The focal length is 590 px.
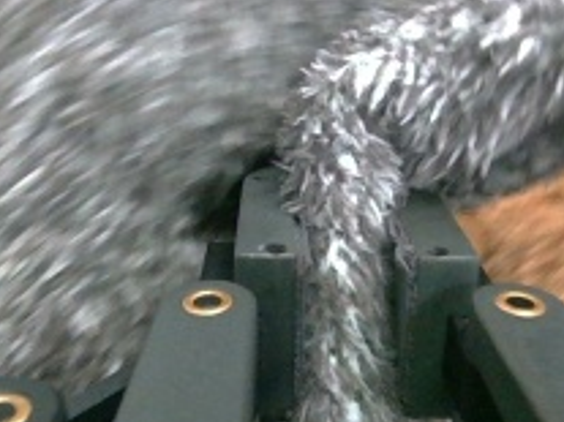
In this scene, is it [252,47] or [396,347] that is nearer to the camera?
[396,347]

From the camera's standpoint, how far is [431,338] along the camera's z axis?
8.3 cm

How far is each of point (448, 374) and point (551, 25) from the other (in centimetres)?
6.0

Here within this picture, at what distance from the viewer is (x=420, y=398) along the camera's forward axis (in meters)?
0.085

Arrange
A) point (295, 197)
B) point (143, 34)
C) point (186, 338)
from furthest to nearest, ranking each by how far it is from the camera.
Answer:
point (143, 34) → point (295, 197) → point (186, 338)

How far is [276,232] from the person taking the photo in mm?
87

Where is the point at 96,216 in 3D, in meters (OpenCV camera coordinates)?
(-0.032, 0.001, 0.102)

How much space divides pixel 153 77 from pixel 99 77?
0.41 inches

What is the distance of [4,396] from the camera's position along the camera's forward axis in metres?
0.062

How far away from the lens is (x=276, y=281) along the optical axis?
0.266 feet

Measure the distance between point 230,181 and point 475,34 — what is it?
4.9cm

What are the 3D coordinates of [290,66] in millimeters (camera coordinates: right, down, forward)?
(2, -26, 108)

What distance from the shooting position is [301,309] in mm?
86

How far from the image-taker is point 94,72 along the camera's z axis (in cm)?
11.3

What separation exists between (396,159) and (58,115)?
6.3cm

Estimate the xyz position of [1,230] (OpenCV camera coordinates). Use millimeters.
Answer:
(-51, 4, 109)

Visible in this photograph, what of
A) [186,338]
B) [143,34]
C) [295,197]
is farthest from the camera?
[143,34]

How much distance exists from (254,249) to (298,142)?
23mm

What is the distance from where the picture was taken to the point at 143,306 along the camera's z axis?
104mm

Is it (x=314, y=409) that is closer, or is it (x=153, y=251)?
(x=314, y=409)

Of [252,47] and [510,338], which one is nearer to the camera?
[510,338]

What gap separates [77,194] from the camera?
10.3 cm

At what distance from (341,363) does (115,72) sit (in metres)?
0.070
